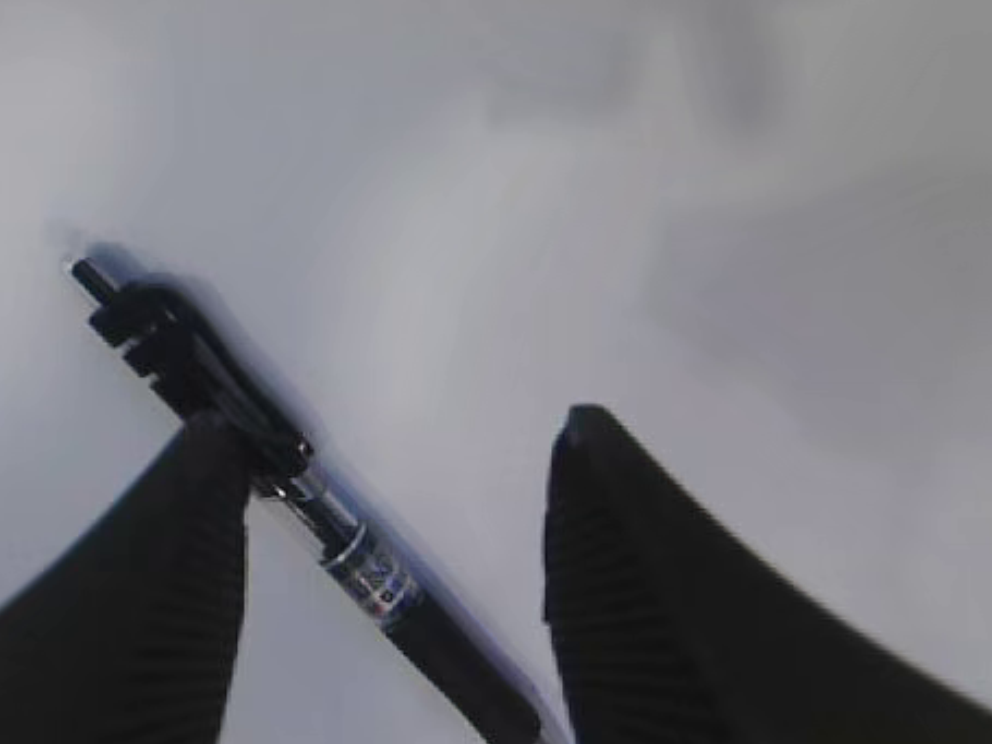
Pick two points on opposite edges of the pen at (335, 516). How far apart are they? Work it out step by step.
True size ≈ 13.3 cm
Opposite edges: (97, 266), (547, 739)
Size in pixels = √((547 - 97)² + (739 - 266)²) = 653 px
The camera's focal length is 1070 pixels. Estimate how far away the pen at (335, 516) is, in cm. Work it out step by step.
Distance = focal length · true size / size in pixels = 1070 · 13.3 / 653 = 21.8 cm
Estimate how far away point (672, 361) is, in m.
0.213
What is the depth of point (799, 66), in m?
0.203
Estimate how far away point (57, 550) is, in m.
0.218
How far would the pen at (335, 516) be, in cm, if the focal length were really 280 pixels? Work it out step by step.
Distance = focal length · true size / size in pixels = 280 · 13.3 / 653 = 5.7 cm
